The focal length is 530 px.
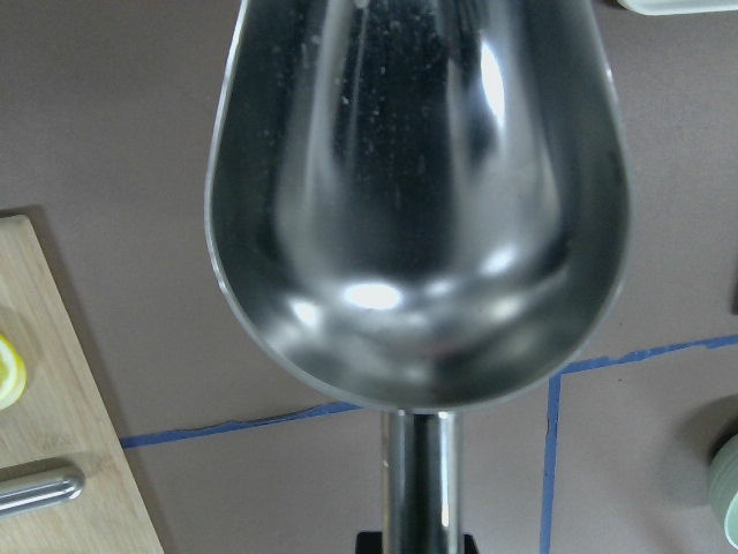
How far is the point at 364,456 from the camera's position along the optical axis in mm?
432

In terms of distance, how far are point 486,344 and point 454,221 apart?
0.025 m

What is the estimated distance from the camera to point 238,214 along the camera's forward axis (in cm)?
10.8

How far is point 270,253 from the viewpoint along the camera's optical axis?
4.22 inches

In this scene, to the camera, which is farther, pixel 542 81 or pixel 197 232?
pixel 197 232

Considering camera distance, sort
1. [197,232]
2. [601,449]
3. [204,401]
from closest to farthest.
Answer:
[197,232]
[204,401]
[601,449]

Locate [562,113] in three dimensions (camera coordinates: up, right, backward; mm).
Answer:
(33, 39, -110)

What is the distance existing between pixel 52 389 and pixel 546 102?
14.16 inches

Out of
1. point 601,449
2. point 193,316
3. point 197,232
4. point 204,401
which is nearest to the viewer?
point 197,232

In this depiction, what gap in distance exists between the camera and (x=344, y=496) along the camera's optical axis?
1.469ft

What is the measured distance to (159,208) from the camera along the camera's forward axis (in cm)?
32.5

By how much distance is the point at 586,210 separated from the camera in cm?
10.8

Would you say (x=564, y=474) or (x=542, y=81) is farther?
(x=564, y=474)

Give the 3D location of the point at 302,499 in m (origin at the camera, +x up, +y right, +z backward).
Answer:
(-0.185, -0.056, -0.441)

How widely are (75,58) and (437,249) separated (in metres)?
0.272

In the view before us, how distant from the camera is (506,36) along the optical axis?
10.8 centimetres

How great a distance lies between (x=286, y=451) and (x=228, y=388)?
2.94 inches

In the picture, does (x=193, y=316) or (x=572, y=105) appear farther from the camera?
(x=193, y=316)

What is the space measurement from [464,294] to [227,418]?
0.334 m

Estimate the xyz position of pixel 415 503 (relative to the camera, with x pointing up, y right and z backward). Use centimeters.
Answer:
(-3.5, 0.7, -8.3)

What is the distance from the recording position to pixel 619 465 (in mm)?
481

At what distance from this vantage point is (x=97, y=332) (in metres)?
0.353

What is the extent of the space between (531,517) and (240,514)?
0.262 m
